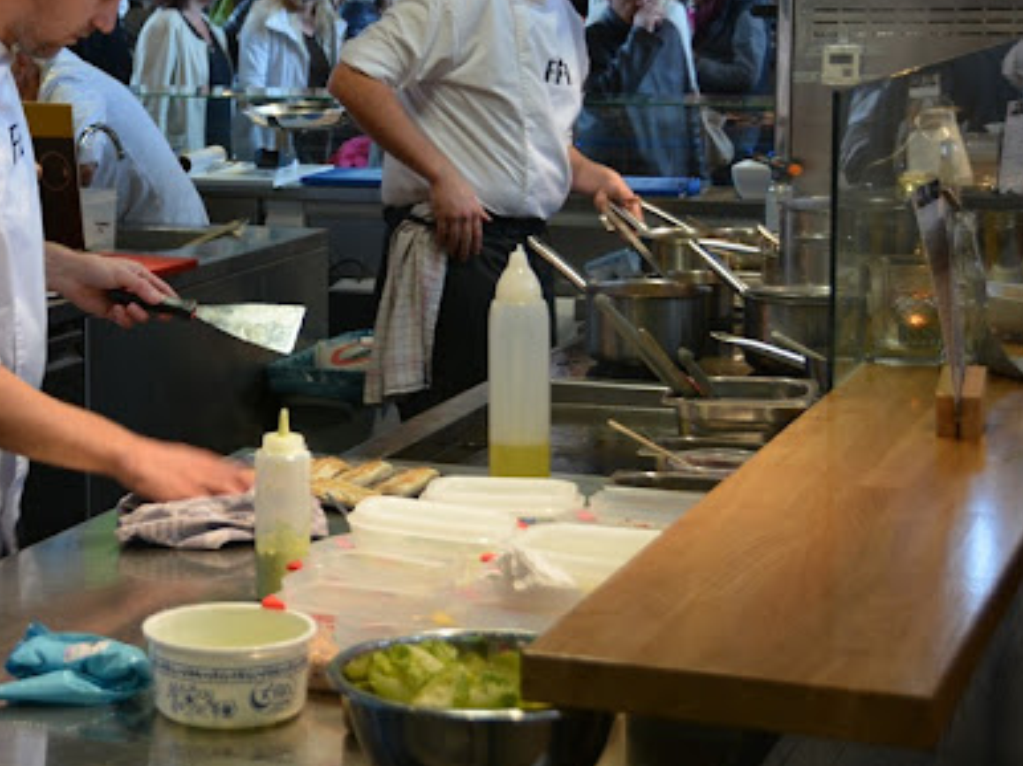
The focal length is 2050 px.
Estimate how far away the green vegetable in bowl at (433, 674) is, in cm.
180.5
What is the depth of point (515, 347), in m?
2.842
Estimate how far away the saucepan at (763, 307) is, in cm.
365.8
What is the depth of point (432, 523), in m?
2.494
